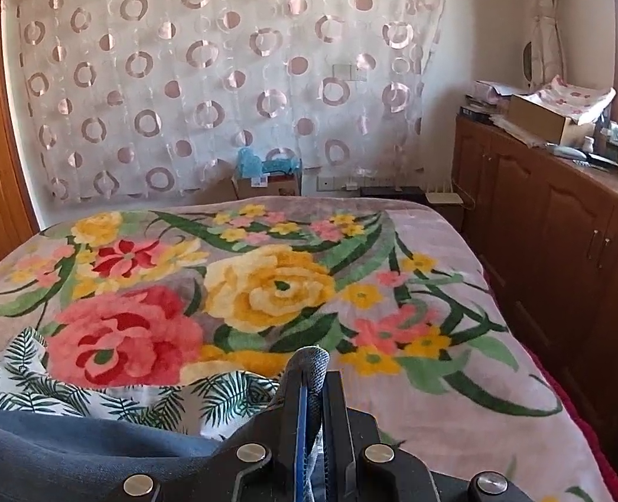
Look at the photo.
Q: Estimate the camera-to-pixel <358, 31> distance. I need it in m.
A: 1.45 m
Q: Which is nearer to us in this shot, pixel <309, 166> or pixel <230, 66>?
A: Pixel <230, 66>
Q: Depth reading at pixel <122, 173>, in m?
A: 1.70 m
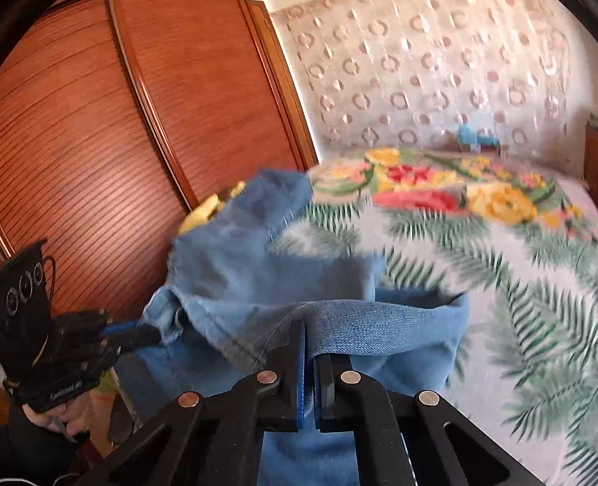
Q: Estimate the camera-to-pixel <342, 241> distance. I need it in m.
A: 0.36 m
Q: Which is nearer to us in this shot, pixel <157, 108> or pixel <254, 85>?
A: Pixel <157, 108>
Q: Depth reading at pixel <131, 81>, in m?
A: 0.58 m
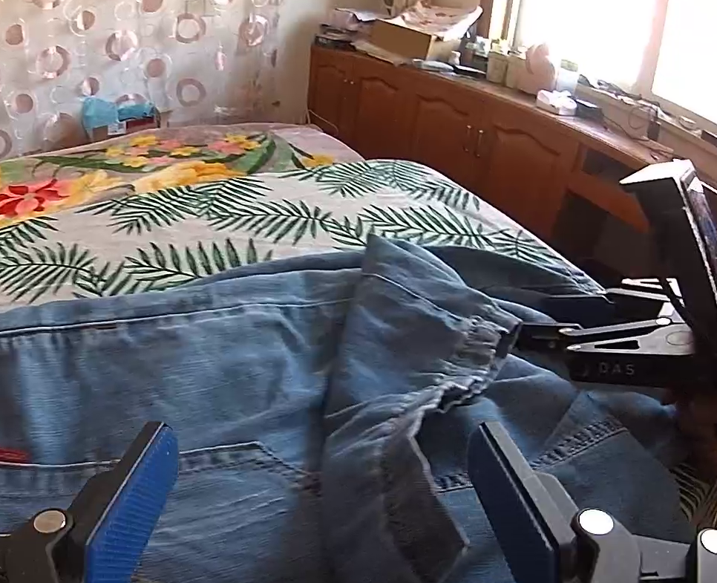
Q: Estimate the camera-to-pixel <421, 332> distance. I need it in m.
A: 0.23 m
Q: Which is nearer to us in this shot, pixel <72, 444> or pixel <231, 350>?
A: Pixel <72, 444>
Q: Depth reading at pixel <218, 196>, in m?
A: 0.39 m
